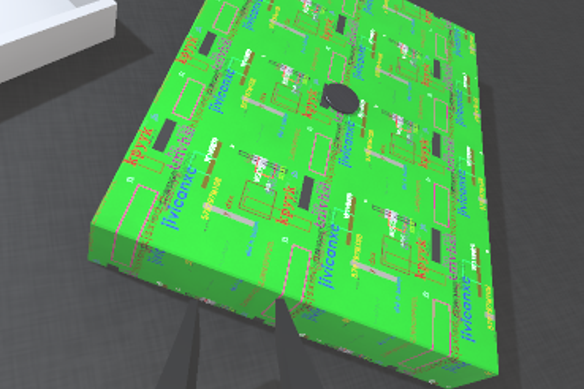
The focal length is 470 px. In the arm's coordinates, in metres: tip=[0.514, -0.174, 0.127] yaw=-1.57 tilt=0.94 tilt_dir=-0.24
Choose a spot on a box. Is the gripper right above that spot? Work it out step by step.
Box: at (312, 174)
Where the gripper would land if lowered vertically: (210, 347)
Gap right in the image ≈ 0.039 m
Gap up in the image ≈ 0.072 m
Image right, in the arm's axes = (cos(yaw), sin(yaw)) = (cos(-1.57), sin(-1.57)) = (0.001, -1.000)
Image up, in the arm's axes = (-sin(yaw), cos(yaw)) = (1.000, 0.001)
Move = gap right × image right + gap up × image up = 0.039 × (0.001, -1.000) + 0.072 × (1.000, 0.001) = (0.072, -0.039) m
Goal = tip + move = (0.514, -0.174) + (0.072, -0.039) = (0.586, -0.213) m
Length of the move = √(0.072² + (-0.039)²) = 0.082 m
Lined up (within 0.02 m)? 0.082 ≥ 0.02, so no
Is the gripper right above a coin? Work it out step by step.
Coin: at (341, 98)
Where the gripper would land if lowered vertically: (210, 347)
Gap right in the image ≈ 0.060 m
Gap up in the image ≈ 0.123 m
Image right, in the arm's axes = (cos(yaw), sin(yaw)) = (cos(-1.57), sin(-1.57)) = (0.001, -1.000)
Image up, in the arm's axes = (-sin(yaw), cos(yaw)) = (1.000, 0.001)
Move = gap right × image right + gap up × image up = 0.060 × (0.001, -1.000) + 0.123 × (1.000, 0.001) = (0.123, -0.060) m
Goal = tip + move = (0.514, -0.174) + (0.123, -0.060) = (0.637, -0.234) m
Length of the move = √(0.123² + (-0.060)²) = 0.137 m
Lined up (within 0.02 m)? 0.137 ≥ 0.02, so no
